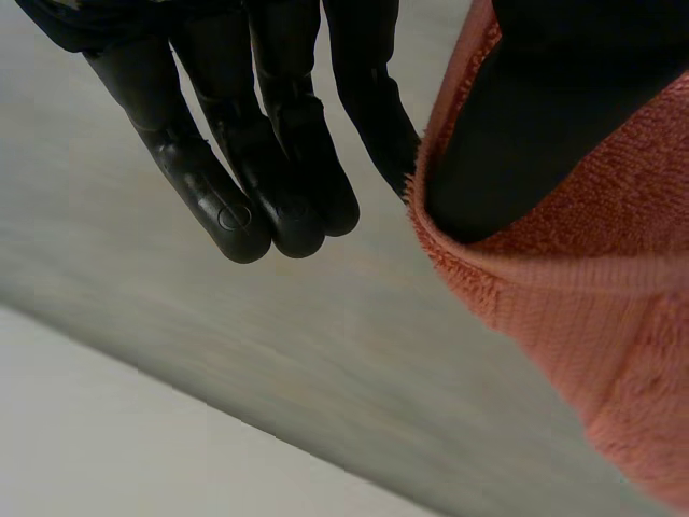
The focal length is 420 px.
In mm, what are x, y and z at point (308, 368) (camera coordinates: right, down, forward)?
(-49, 141, 556)

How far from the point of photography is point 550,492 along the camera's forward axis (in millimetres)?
516

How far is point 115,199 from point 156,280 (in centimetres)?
13.2

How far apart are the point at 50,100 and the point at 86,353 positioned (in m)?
0.376

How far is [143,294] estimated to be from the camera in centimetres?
59.6

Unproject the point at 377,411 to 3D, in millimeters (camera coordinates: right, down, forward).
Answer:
(41, 193, 543)

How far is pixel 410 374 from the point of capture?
0.536 meters

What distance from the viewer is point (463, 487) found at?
1.737 feet

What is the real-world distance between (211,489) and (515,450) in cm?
38.0

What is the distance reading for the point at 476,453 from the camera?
52.7 centimetres

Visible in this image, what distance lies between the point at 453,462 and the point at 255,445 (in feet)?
0.841

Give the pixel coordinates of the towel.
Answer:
(604, 324)

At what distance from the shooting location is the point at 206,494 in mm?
517

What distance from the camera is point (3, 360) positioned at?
57.5 cm

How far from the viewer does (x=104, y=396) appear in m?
0.568
